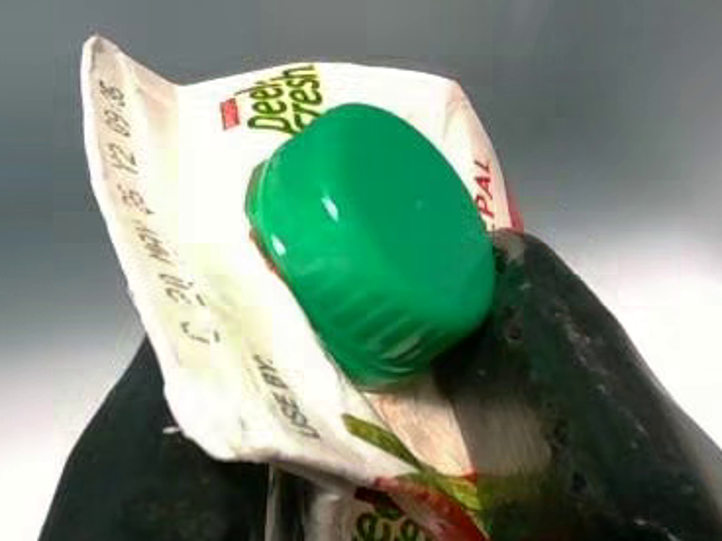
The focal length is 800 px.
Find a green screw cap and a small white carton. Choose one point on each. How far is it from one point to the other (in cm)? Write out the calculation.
Green screw cap: at (371, 242), depth ≈ 7.7 cm
Small white carton: at (263, 308), depth ≈ 7.7 cm
Difference in the image plane ≈ 1.2 cm
Depth difference = 7.7 - 7.7 = 0.0 cm
Straight-line distance = √(difference in the image plane² + depth difference²) = √(1.2² + 0.0²) = 1.2 cm
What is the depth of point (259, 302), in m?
0.08
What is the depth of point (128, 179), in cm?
8.2
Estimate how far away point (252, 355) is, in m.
0.07
